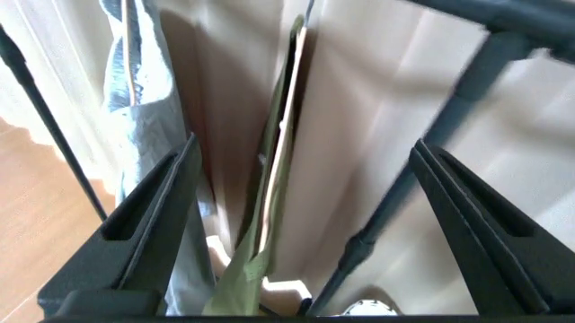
<question>the depth at the spot at (336, 207)?</question>
<answer>65.1 cm</answer>
<question>is the spot at (328, 79) nearer to camera compared to the spot at (17, 281)
Return a boolean.</question>
<answer>true</answer>
<question>what depth is the spot at (257, 66) at</question>
<answer>46.2 cm</answer>
